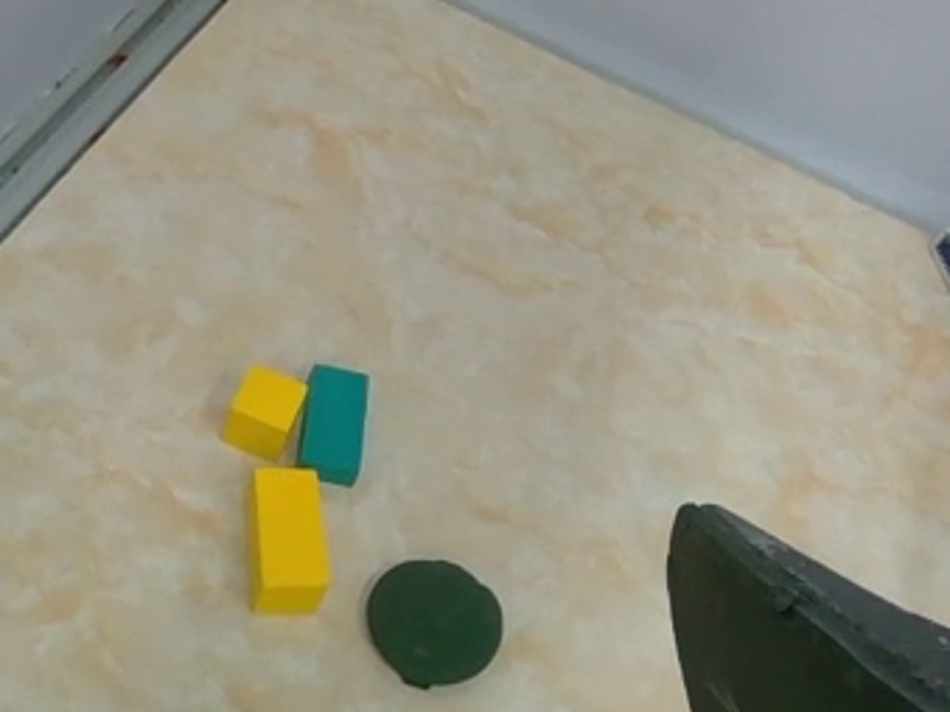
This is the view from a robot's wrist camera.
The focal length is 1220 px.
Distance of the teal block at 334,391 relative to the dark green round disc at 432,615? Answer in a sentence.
Measured in 3D, the distance from the dark green round disc at 432,615 to the teal block at 334,391 is 10.4 cm.
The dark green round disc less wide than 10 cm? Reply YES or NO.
YES.
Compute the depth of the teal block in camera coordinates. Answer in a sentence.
The z-distance from the camera to the teal block is 51.1 cm.
